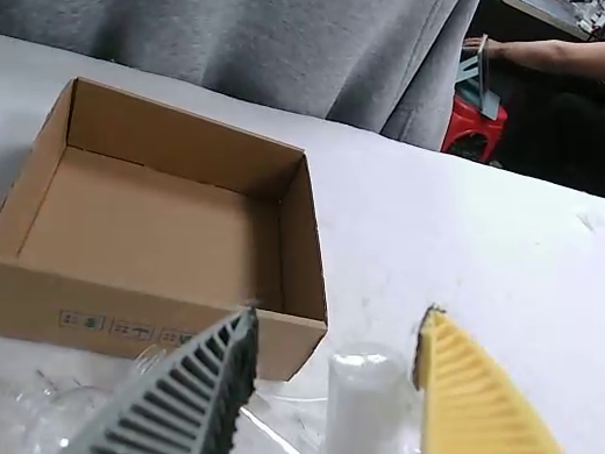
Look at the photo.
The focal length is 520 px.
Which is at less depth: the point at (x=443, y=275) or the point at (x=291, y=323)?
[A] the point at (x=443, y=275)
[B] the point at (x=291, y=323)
[B] the point at (x=291, y=323)
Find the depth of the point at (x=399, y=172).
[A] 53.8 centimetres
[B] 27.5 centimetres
[A] 53.8 centimetres
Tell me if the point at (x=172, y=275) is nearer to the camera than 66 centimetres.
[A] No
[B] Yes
[B] Yes
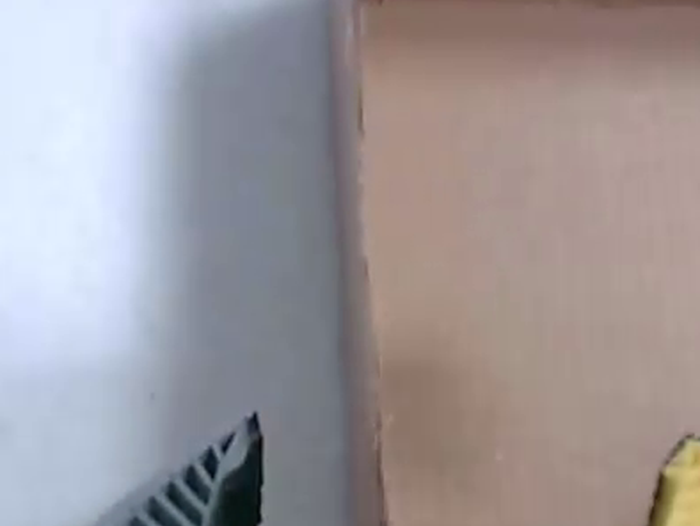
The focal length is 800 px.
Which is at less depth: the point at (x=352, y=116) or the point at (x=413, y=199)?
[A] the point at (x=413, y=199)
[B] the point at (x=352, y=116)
[B] the point at (x=352, y=116)
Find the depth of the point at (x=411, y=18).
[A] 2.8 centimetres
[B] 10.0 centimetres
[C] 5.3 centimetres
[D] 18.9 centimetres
[D] 18.9 centimetres
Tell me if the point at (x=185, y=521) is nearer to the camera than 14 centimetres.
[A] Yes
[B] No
[A] Yes
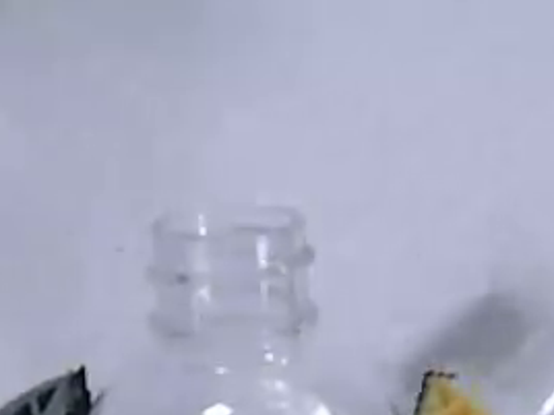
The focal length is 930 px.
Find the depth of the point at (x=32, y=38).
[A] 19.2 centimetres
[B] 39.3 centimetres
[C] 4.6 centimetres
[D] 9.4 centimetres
[A] 19.2 centimetres
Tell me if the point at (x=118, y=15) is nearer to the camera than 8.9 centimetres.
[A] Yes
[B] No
[B] No
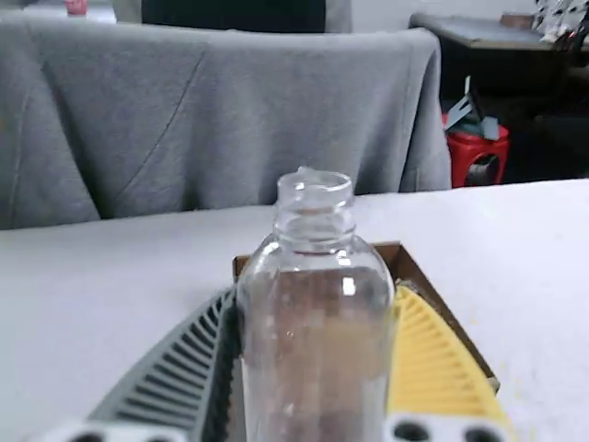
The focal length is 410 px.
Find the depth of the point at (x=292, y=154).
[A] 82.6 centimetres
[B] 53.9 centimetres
[B] 53.9 centimetres
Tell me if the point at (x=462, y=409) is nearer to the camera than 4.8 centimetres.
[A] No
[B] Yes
[A] No
